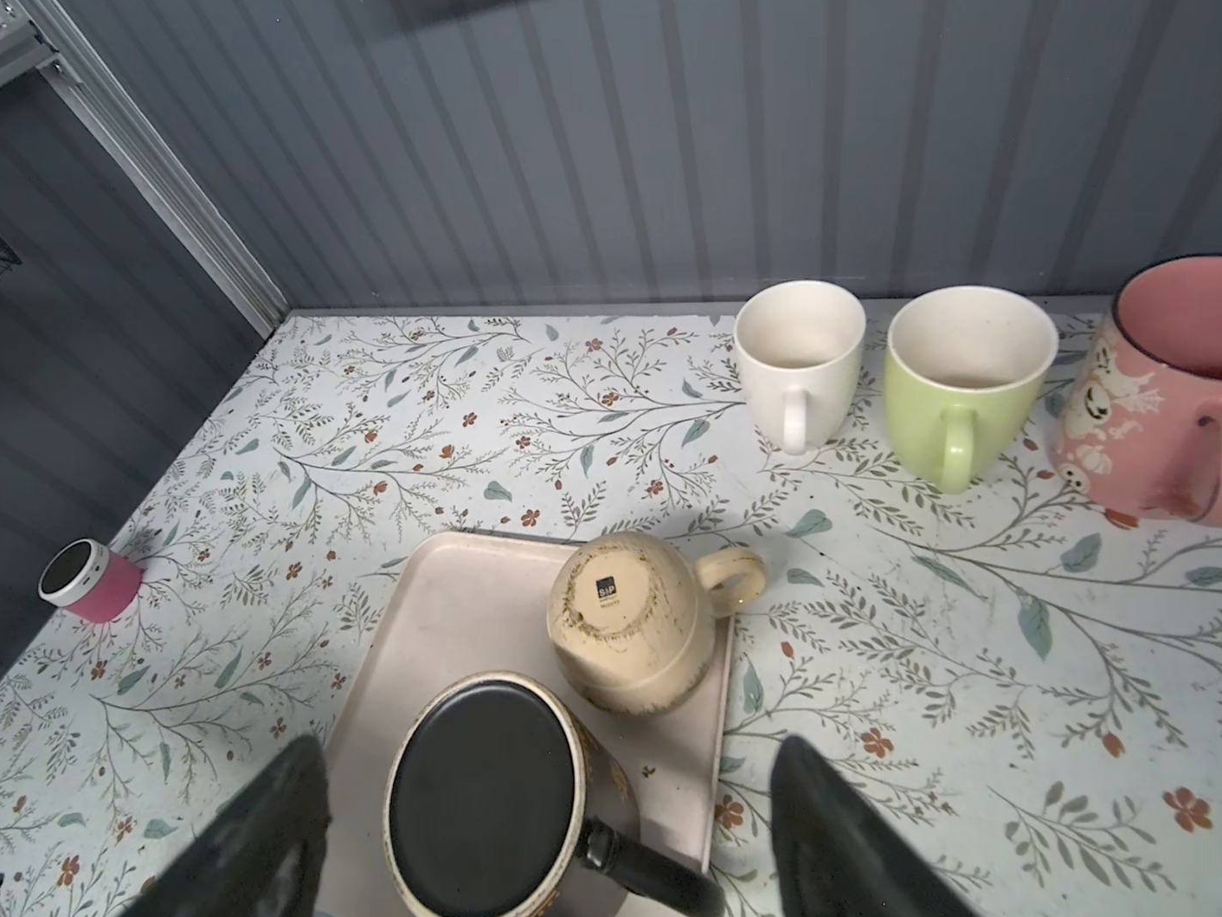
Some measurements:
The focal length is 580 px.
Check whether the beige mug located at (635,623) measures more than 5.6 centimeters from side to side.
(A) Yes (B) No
A
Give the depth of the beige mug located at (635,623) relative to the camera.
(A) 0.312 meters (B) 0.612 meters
A
